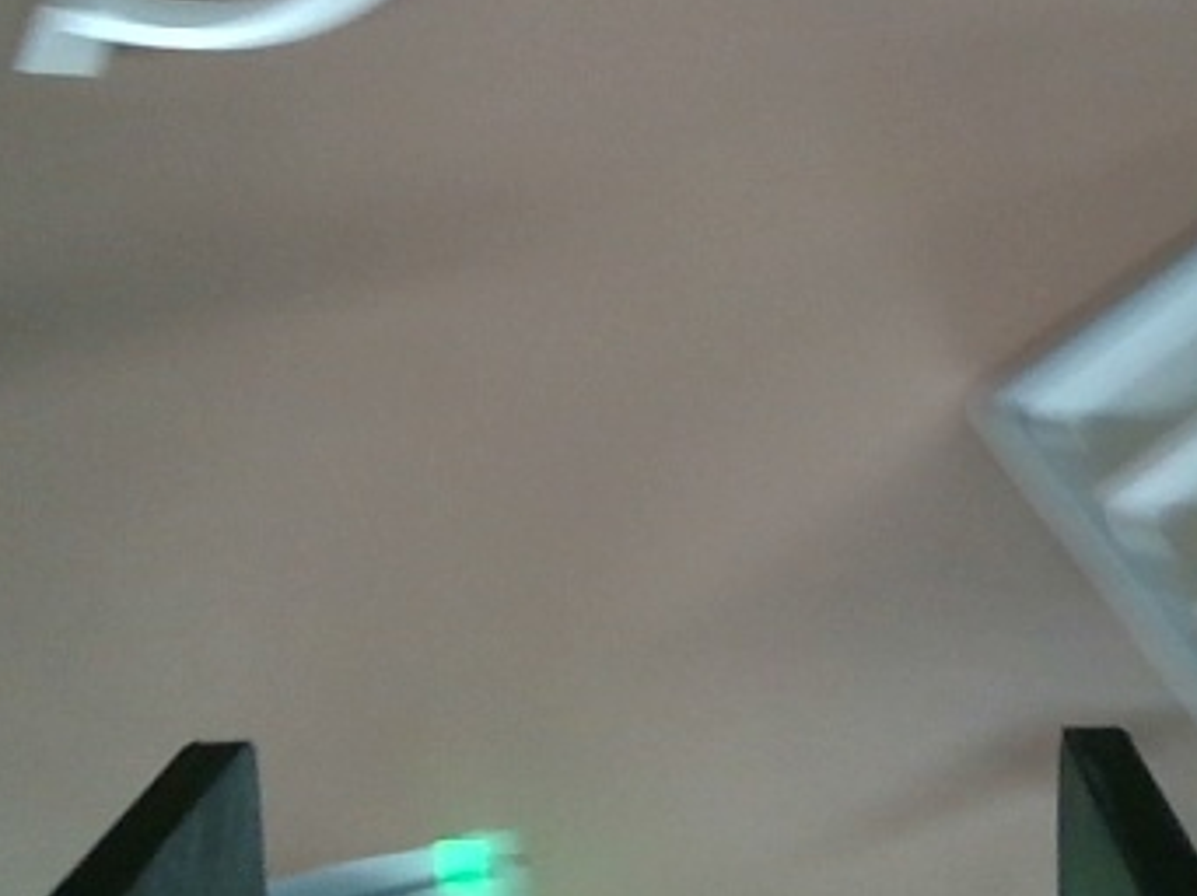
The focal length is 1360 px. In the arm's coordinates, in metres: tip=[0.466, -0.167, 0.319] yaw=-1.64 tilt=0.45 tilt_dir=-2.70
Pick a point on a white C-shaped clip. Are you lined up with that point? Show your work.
White C-shaped clip: pixel (68, 19)
Going straight down, the gripper lands at: (489, 3)
Offset right in the picture ≈ -0.127 m
Offset up in the picture ≈ 0.008 m
Picture right, in the arm's axes = (cos(yaw), sin(yaw)) = (cos(-1.64), sin(-1.64)) = (-0.069, -0.998)
Picture up, in the arm's axes = (-sin(yaw), cos(yaw)) = (0.998, -0.069)
Move = offset right * picture right + offset up * picture up = -0.127 * (-0.069, -0.998) + 0.008 * (0.998, -0.069) = (0.017, 0.126) m
Goal = tip + move = (0.466, -0.167) + (0.017, 0.126) = (0.483, -0.041) m
Length of the move = sqrt(0.017^2 + 0.126^2) = 0.127 m
Lined up (within 0.02 m)? 0.127 >= 0.02, so no
